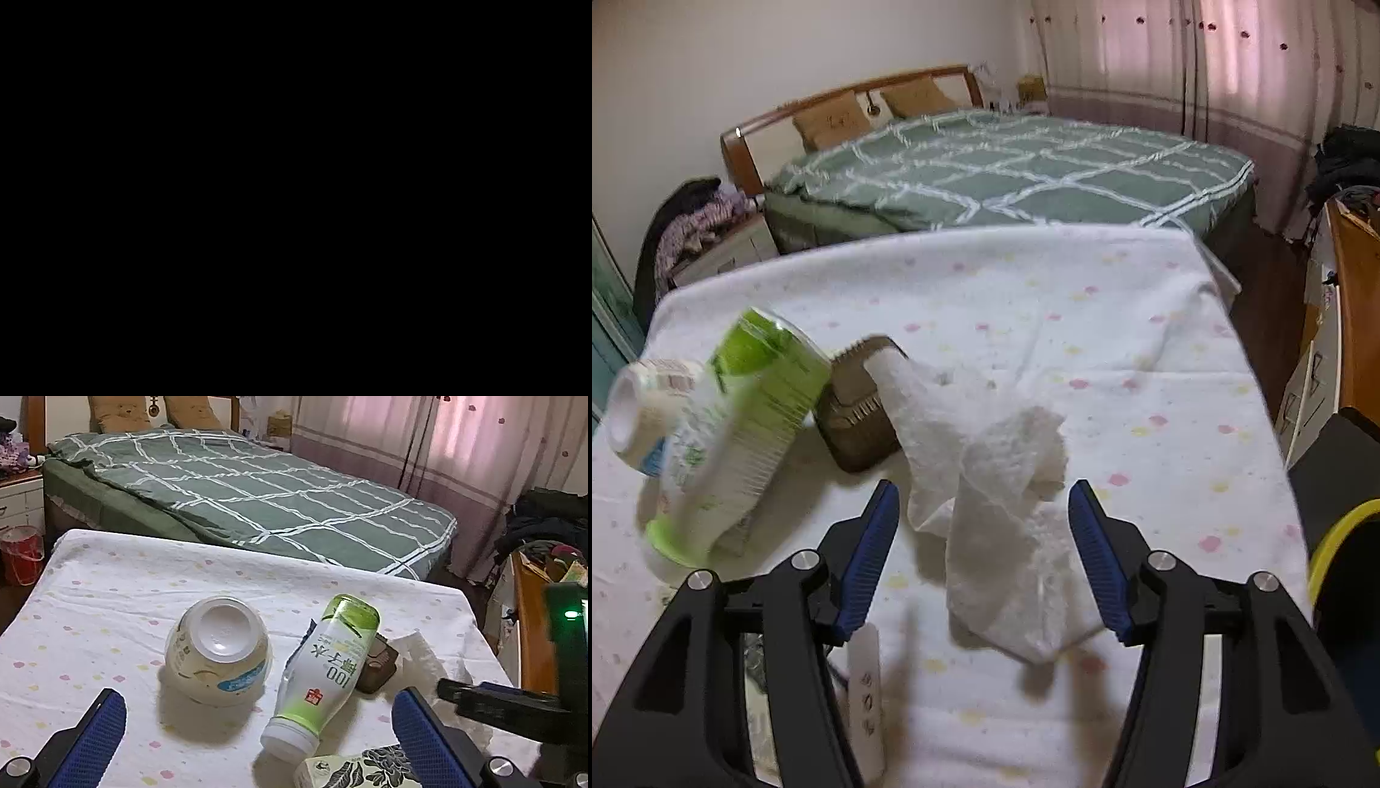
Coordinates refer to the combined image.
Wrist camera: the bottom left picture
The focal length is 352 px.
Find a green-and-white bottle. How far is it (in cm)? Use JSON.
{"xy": [326, 675], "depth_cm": 25.2}
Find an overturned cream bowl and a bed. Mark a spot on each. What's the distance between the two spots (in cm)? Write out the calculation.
Overturned cream bowl: pixel (218, 651), depth ≈ 25.2 cm
Bed: pixel (258, 491), depth ≈ 154.0 cm
Gap across the image ≈ 52.8 cm
Depth gap = 154.0 - 25.2 = 128.8 cm
Straight-line distance = √(gap across the image² + depth gap²) = √(52.8² + 128.8²) = 139.2 cm
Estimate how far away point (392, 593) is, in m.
0.476
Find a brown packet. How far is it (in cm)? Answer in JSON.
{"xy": [378, 670], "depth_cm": 31.8}
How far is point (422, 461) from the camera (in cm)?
263.3
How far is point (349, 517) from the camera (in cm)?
144.0
